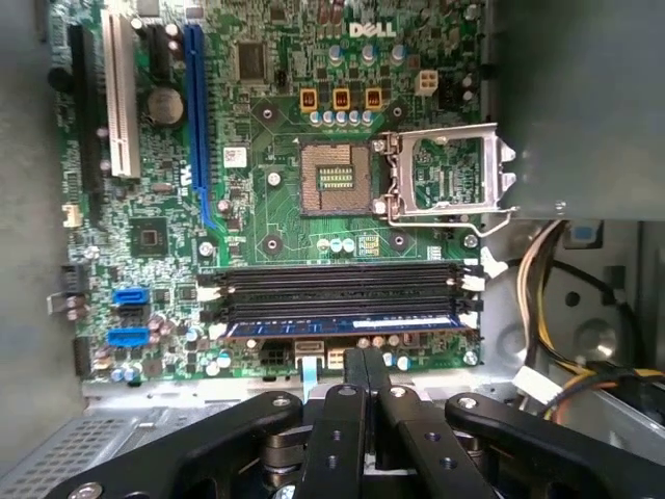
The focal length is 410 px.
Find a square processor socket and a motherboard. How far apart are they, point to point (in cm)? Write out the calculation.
Square processor socket: pixel (336, 181), depth ≈ 24.0 cm
Motherboard: pixel (239, 248), depth ≈ 24.2 cm
Offset across the image ≈ 6.9 cm
Depth offset = 24.2 − 24.0 = 0.2 cm
Straight-line distance = √(offset across the image² + depth offset²) = √(6.9² + 0.2²) = 6.9 cm
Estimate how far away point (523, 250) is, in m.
0.26
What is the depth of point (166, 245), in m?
0.24
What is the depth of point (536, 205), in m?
0.20
